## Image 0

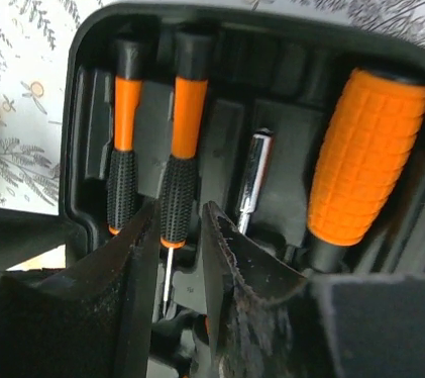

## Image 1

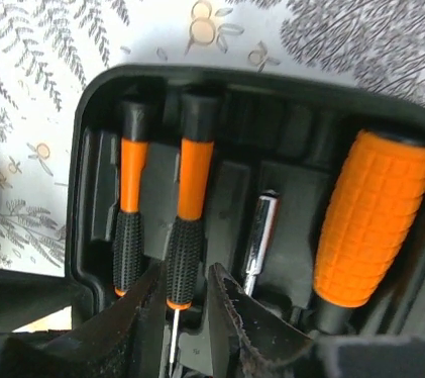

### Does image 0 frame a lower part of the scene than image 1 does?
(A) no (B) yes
(B) yes

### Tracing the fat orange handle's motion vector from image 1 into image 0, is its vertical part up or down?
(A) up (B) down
(A) up

